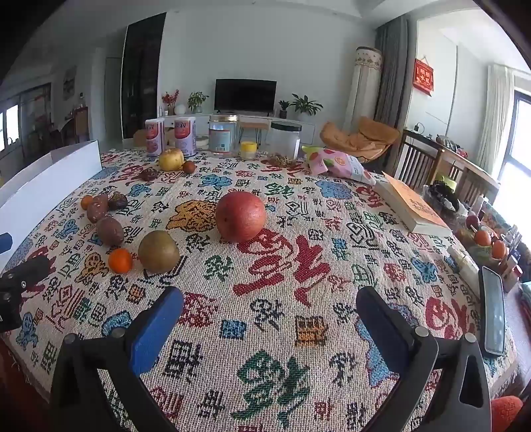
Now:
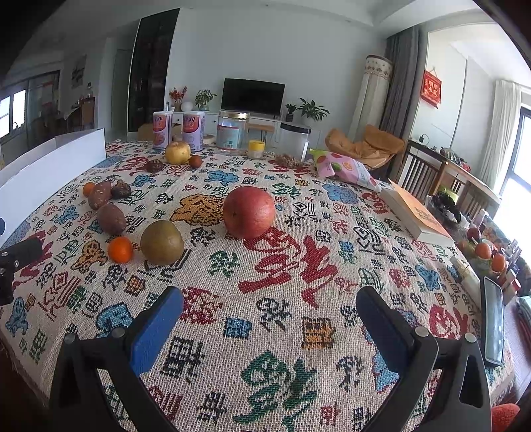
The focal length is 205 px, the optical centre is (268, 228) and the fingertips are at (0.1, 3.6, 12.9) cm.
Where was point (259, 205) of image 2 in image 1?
[249, 209]
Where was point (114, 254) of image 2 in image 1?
[115, 265]
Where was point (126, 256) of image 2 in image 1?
[126, 266]
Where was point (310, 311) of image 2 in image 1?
[302, 310]
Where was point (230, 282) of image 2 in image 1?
[225, 285]
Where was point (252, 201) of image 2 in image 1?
[242, 206]
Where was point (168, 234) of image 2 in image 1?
[164, 243]
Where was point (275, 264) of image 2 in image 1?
[268, 265]
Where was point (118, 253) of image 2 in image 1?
[118, 264]
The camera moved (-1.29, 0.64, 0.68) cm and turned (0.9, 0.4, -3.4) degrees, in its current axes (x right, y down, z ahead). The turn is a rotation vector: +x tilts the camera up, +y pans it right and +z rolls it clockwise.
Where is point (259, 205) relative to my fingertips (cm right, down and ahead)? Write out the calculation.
Same point in image 1: (249, 209)
Lens distortion: too large to triangulate
Estimated depth ≈ 23.1 cm
Right of the camera = (x − centre x) × depth ÷ focal length = (259 − 268) × 23.1 ÷ 205 = -1.0 cm
Down from the camera = (y − centre y) × depth ÷ focal length = (205 − 228) × 23.1 ÷ 205 = -2.6 cm
Offset = (right, down, depth) − fingertips = (-1.0, -2.6, 23.1) − (0.1, 3.6, 12.9) = (-1.1, -6.2, 10.2) cm
Between the fingers? no
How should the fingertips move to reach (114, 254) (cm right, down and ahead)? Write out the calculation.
Same point in image 1: (115, 265)
Lens distortion: too large to triangulate
Estimated depth ≈ 17.9 cm
Right of the camera ≈ -17.1 cm
Down from the camera ≈ 2.8 cm
Offset = (right, down, depth) − fingertips = (-17.1, 2.8, 17.9) − (0.1, 3.6, 12.9) = (-17.2, -0.8, 5.0) cm
Between the fingers? no
